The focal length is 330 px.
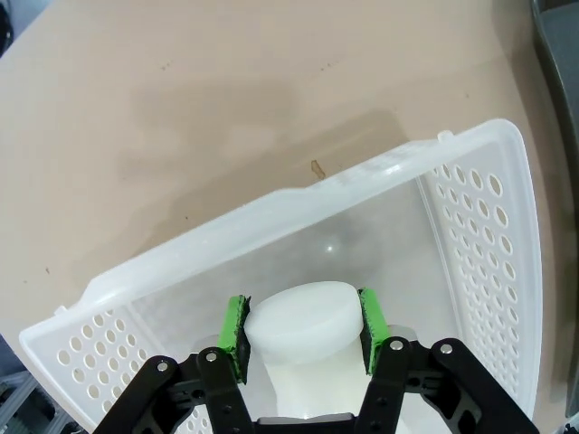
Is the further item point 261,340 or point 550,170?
point 550,170

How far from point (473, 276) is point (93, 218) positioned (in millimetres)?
206

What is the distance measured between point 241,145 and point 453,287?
0.141 metres

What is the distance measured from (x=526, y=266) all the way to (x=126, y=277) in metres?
0.133

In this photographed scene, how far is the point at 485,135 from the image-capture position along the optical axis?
0.074m

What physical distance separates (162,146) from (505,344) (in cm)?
19.4

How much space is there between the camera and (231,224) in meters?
0.087

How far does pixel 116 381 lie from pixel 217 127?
0.479 feet

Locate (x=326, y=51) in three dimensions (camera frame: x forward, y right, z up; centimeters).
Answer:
(13.7, 1.7, 7.8)

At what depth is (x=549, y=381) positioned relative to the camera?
0.690 ft

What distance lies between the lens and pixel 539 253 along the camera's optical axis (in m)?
0.087

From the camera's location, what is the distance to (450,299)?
17.5 cm

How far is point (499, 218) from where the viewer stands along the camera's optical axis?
9.7 cm

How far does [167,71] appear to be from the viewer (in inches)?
5.52

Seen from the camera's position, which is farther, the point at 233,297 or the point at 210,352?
the point at 233,297

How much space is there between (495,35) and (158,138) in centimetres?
18.5

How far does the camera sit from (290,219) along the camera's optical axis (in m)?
0.084

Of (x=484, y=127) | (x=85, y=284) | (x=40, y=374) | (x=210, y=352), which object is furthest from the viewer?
(x=40, y=374)

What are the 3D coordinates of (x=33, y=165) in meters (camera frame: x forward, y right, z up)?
(0.155, -0.156, 0.034)

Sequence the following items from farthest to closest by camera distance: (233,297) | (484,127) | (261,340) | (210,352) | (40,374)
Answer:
(40,374) > (233,297) > (261,340) > (210,352) > (484,127)

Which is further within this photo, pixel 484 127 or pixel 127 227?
pixel 127 227

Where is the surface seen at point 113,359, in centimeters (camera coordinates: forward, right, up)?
(15.4, -9.8, -7.7)

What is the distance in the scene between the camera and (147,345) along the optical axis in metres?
0.185
